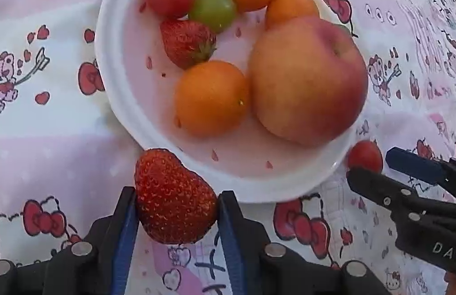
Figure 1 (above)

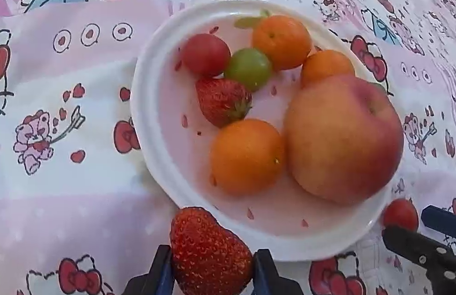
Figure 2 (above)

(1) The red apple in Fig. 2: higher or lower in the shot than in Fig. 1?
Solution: Lower
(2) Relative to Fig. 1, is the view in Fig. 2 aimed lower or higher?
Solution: Higher
